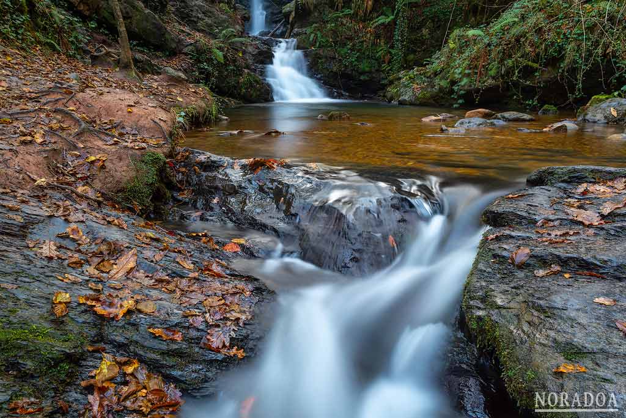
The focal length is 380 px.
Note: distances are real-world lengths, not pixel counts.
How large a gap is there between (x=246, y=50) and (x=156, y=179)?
48.5ft

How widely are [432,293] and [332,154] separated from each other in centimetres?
333

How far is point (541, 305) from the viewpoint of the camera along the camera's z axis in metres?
2.28

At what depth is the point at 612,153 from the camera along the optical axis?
6.07 metres

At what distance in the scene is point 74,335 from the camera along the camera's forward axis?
1.97 meters

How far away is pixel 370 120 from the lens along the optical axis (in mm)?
10961

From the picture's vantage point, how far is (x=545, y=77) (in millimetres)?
12344

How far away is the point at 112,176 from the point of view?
13.4 feet

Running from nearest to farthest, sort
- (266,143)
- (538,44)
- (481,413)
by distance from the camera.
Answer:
1. (481,413)
2. (266,143)
3. (538,44)

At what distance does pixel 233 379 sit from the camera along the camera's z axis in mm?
2328

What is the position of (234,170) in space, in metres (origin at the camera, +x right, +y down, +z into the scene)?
(-1.05, -0.51, 5.02)

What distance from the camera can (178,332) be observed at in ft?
7.45

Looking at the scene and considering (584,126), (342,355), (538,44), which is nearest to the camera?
(342,355)

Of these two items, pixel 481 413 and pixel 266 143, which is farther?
pixel 266 143

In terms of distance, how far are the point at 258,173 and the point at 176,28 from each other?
521 inches

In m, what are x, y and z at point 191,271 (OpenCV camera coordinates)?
(-0.94, 0.48, 2.90)

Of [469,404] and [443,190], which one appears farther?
[443,190]

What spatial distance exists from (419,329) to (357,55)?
19572 mm

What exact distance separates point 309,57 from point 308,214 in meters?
17.9

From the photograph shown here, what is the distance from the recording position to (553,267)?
8.55 feet

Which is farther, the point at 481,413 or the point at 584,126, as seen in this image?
the point at 584,126

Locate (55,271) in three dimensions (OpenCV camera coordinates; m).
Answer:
(-1.55, 0.37, 2.27)

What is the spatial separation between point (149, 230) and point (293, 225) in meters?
1.46
